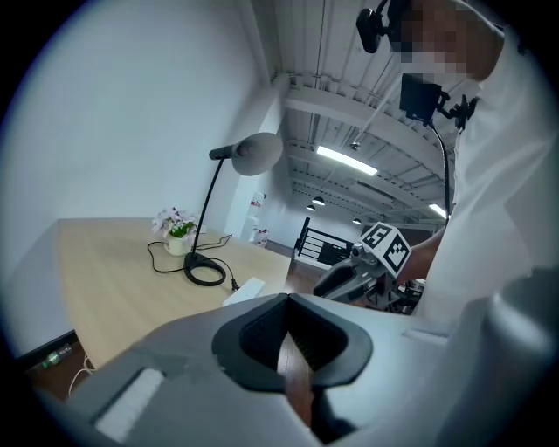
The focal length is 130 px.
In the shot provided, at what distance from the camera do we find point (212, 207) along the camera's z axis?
51.54 inches

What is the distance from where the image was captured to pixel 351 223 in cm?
411.0

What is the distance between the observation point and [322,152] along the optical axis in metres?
2.080

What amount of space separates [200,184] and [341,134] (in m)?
2.559

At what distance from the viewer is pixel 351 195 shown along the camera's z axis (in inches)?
157.07

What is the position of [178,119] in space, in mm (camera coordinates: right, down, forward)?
(-695, -716, 616)

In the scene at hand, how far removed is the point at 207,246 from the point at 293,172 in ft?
13.318

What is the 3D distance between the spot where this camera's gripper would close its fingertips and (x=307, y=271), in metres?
3.039

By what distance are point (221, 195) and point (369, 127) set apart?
6.765 feet

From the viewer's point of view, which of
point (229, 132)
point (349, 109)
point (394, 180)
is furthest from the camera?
point (394, 180)

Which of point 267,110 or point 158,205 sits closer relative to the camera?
point 158,205

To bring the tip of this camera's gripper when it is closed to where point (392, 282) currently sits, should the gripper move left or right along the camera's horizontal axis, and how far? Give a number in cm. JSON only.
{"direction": "right", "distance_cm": 18.7}

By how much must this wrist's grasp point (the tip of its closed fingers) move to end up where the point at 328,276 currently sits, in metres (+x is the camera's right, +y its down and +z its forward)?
(0.090, 0.054, 0.143)

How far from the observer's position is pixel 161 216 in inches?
15.38

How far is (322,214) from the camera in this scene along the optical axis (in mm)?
4188

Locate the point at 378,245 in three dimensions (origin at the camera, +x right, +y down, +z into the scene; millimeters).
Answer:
(165, 36, 193)

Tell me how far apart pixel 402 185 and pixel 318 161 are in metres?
2.327

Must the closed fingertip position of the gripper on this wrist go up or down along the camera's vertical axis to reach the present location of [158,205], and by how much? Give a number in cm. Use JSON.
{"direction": "up", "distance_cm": 18.7}

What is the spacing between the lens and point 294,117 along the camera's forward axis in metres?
2.141

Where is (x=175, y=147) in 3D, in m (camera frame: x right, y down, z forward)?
(-0.739, -0.539, 0.707)

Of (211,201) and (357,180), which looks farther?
(357,180)

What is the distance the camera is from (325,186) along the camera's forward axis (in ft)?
13.452

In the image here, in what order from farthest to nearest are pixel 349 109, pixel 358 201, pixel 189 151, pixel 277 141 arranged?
pixel 358 201 → pixel 349 109 → pixel 189 151 → pixel 277 141

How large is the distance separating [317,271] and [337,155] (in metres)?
2.557

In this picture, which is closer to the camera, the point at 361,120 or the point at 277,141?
the point at 277,141

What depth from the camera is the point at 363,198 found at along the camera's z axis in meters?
3.910

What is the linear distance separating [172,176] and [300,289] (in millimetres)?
2146
